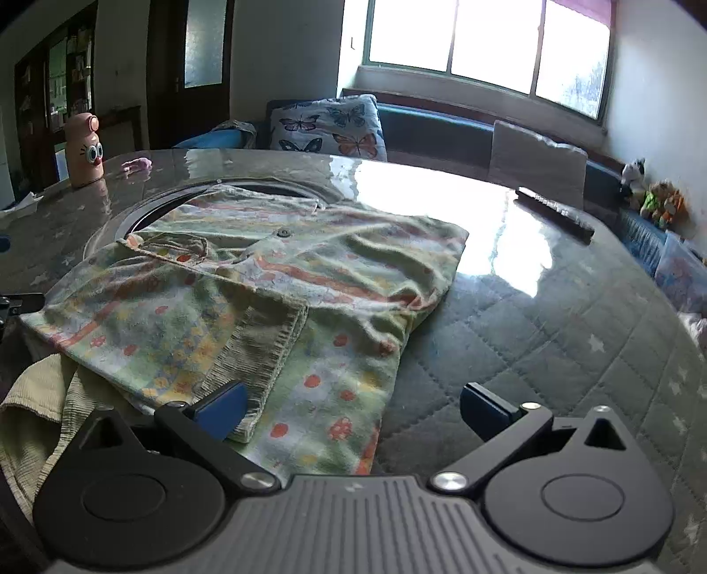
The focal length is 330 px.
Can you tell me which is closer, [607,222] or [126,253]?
[126,253]

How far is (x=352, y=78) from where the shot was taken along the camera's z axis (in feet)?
6.680

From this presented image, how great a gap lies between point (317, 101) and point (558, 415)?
1.920m

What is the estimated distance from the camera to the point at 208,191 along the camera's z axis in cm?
39.6

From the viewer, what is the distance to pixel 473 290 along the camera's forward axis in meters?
0.267

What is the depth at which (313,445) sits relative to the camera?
0.136 metres

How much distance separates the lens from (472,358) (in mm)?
203

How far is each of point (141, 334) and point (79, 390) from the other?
54mm

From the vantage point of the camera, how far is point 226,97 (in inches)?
73.13

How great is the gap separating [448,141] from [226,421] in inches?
75.72

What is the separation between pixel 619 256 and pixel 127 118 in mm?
3235

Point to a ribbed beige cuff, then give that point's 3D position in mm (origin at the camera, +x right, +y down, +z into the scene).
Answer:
[256, 349], at (-55, 25, 180)

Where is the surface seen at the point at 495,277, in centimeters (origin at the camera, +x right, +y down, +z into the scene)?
(13.3, -2.7, 28.8)

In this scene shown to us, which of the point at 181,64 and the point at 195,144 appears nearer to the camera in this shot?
the point at 195,144

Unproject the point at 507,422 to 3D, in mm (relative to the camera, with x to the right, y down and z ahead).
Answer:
(47, 35, 88)

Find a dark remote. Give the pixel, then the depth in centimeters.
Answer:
[555, 212], 46.3 centimeters

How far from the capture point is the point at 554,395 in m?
0.180

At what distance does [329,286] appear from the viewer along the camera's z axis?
245 millimetres

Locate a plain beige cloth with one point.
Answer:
(40, 398)

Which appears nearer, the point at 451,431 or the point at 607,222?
the point at 451,431
